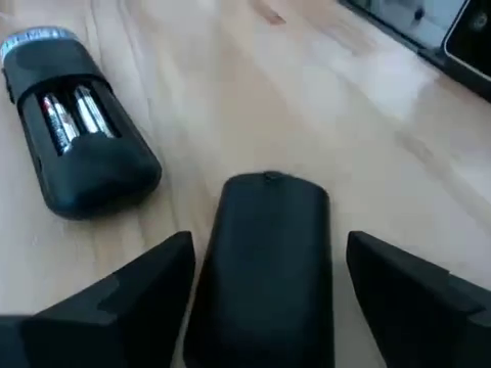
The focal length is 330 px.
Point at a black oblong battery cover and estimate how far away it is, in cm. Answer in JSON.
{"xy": [261, 320], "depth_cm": 8.6}
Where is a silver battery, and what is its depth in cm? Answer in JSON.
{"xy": [63, 127], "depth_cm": 12.7}
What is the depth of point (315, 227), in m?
0.107
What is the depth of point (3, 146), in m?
0.139
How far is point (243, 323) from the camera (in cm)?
8.6
